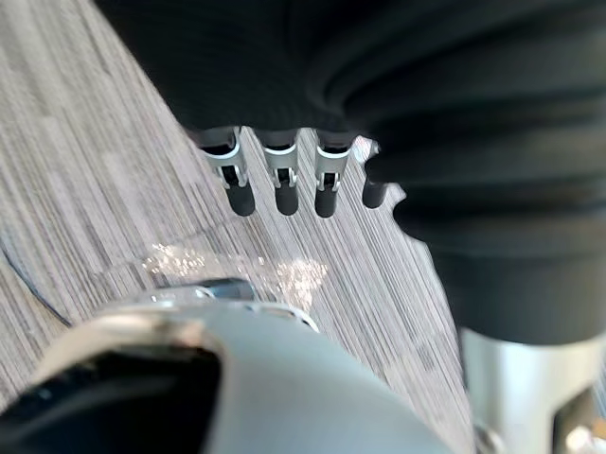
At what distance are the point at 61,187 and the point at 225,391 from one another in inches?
27.60

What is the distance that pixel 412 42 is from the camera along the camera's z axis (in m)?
0.05

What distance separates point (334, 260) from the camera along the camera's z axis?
658mm

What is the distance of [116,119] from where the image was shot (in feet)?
2.00

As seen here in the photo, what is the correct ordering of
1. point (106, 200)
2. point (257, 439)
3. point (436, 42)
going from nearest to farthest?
point (436, 42), point (257, 439), point (106, 200)

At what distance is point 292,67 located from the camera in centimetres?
6.8

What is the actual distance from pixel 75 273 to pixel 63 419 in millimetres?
629

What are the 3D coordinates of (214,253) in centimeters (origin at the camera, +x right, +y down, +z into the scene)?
(-20.9, 3.7, 62.1)

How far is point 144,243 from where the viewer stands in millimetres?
604

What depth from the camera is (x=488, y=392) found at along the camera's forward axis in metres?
0.07

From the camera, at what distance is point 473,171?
5.5 centimetres

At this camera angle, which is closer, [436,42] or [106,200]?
[436,42]

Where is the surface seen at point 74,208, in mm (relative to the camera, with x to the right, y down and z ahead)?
(-487, -56, 591)

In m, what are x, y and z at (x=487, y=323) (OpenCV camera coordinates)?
(0.042, 0.021, 0.069)

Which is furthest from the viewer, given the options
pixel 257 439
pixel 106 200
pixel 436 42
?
pixel 106 200

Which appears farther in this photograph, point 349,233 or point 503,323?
point 349,233

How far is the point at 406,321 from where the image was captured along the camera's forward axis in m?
0.67

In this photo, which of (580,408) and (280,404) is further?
(280,404)

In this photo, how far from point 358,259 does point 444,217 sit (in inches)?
24.05

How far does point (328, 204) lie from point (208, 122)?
0.364 ft

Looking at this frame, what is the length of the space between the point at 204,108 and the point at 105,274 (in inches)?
25.56

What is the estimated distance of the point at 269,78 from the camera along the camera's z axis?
0.07m

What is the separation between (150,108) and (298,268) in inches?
18.67
